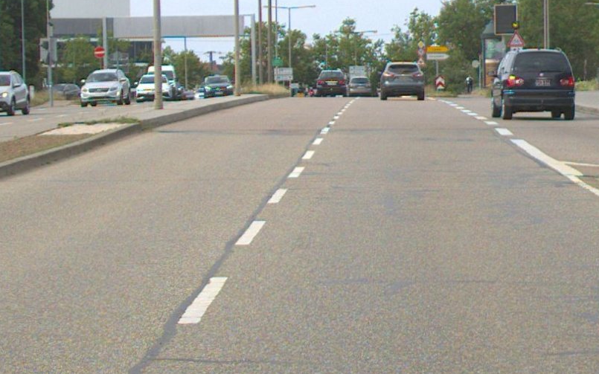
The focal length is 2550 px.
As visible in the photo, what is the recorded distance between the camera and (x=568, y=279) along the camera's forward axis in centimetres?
1730

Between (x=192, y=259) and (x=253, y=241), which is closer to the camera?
(x=192, y=259)

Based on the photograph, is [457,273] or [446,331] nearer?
[446,331]

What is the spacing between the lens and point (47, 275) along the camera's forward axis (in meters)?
17.5

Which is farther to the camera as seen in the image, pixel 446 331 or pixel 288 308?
pixel 288 308

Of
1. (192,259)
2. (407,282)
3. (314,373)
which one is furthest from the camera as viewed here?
(192,259)

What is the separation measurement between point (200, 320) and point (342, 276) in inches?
115

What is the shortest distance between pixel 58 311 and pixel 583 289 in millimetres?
3511

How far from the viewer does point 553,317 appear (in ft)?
48.6

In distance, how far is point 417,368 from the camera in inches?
489

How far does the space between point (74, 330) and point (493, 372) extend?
9.50ft

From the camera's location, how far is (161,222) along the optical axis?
23.0 metres

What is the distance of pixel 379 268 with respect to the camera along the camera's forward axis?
1809 centimetres

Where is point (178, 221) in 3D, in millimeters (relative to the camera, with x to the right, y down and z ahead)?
(-1084, 313, 22981)

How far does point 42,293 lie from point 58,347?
2.88 meters

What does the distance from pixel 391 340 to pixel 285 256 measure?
5.53 m

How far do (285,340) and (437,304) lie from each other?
6.73 feet

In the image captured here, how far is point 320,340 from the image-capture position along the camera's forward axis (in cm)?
1367

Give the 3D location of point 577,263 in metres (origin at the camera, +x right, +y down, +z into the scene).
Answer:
(2.01, 0.55, 18.45)

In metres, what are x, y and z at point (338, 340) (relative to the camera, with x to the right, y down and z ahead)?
(0.21, 0.81, 13.68)

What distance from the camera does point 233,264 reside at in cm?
1835

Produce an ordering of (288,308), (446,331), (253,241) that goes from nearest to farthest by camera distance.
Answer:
(446,331), (288,308), (253,241)

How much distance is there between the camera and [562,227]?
2226 centimetres
